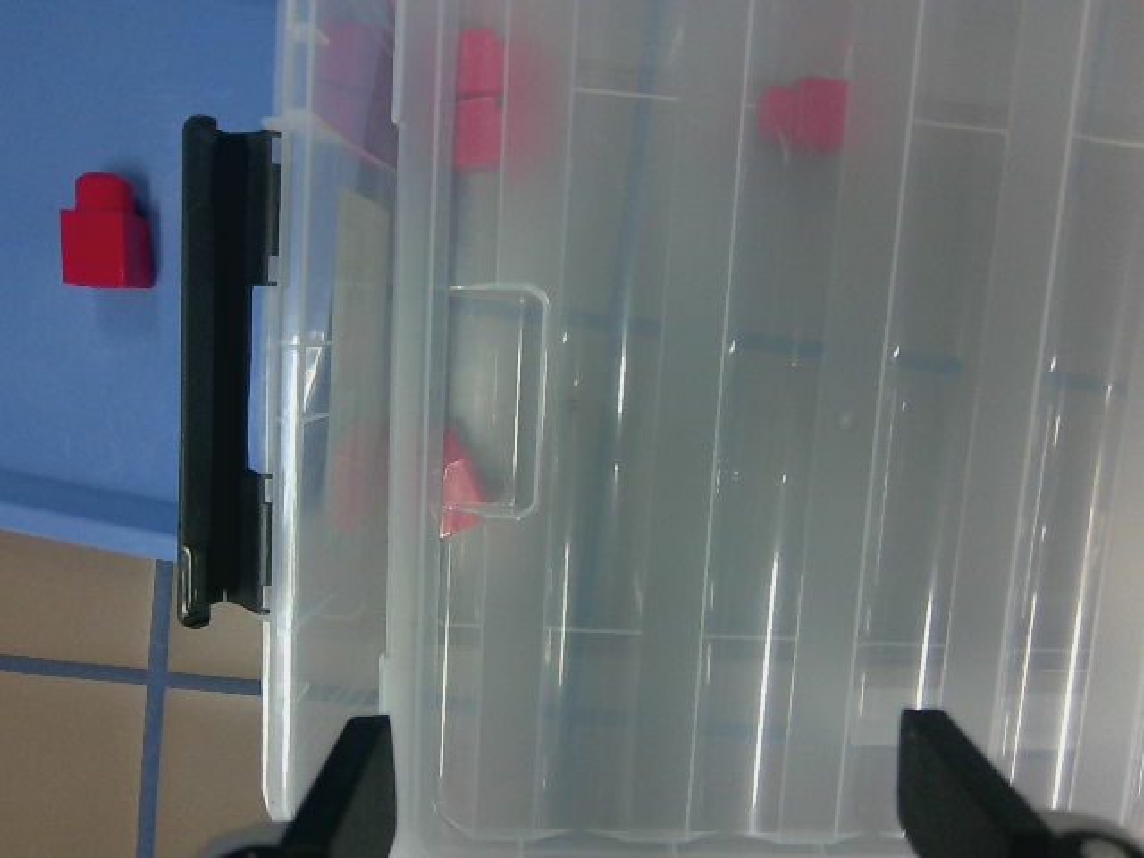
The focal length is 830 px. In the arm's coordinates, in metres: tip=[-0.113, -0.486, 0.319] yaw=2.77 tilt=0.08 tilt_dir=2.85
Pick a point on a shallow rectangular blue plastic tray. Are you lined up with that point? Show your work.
Shallow rectangular blue plastic tray: pixel (100, 79)
Spot straight below the gripper: (558, 474)
Offset right in the picture ~ -0.235 m
Offset up in the picture ~ 0.217 m
Picture right, in the arm's axes = (cos(yaw), sin(yaw)) = (cos(2.77), sin(2.77)) = (-0.932, 0.363)
Picture up, in the arm's axes = (-sin(yaw), cos(yaw)) = (-0.363, -0.932)
Move = offset right * picture right + offset up * picture up = -0.235 * (-0.932, 0.363) + 0.217 * (-0.363, -0.932) = (0.140, -0.288) m
Target = tip + move = (-0.113, -0.486) + (0.140, -0.288) = (0.027, -0.774) m
Length of the move = sqrt(0.140**2 + (-0.288)**2) = 0.320 m
Lined up (within 0.02 m)? 0.320 >= 0.02, so no
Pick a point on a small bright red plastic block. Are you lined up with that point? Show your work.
Small bright red plastic block: pixel (104, 240)
Spot straight below the gripper: (558, 474)
Offset right in the picture ~ -0.227 m
Offset up in the picture ~ 0.130 m
Picture right, in the arm's axes = (cos(yaw), sin(yaw)) = (cos(2.77), sin(2.77)) = (-0.932, 0.363)
Picture up, in the arm's axes = (-sin(yaw), cos(yaw)) = (-0.363, -0.932)
Move = offset right * picture right + offset up * picture up = -0.227 * (-0.932, 0.363) + 0.130 * (-0.363, -0.932) = (0.164, -0.204) m
Target = tip + move = (-0.113, -0.486) + (0.164, -0.204) = (0.051, -0.690) m
Length of the move = sqrt(0.164**2 + (-0.204)**2) = 0.262 m
Lined up (within 0.02 m)? 0.262 >= 0.02, so no
